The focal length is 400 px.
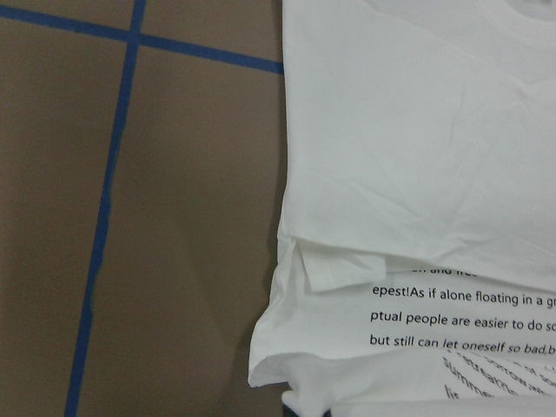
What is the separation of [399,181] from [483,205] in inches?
3.14

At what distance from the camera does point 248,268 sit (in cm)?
35.3

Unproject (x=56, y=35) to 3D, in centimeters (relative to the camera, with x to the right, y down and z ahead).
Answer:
(-18.9, -15.0, 34.2)

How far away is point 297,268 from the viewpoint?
1.113ft

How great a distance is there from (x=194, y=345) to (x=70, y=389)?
0.342ft

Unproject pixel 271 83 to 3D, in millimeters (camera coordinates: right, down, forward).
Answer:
(-6, -113, 359)

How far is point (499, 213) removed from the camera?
360 mm

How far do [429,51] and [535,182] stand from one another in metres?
0.154

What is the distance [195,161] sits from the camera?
35.2 centimetres

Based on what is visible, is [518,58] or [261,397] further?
[518,58]

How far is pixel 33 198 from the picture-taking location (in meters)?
0.339

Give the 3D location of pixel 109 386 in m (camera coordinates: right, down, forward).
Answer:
(-0.141, 0.147, 0.338)

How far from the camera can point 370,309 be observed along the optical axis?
0.340 m

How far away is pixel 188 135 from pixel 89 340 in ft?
0.627

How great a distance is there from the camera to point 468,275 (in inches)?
13.93

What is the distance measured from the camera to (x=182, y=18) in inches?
13.92

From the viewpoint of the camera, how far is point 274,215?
1.161 ft

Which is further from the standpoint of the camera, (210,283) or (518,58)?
(518,58)

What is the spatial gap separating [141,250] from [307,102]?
0.629 feet

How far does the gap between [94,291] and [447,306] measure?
0.984ft
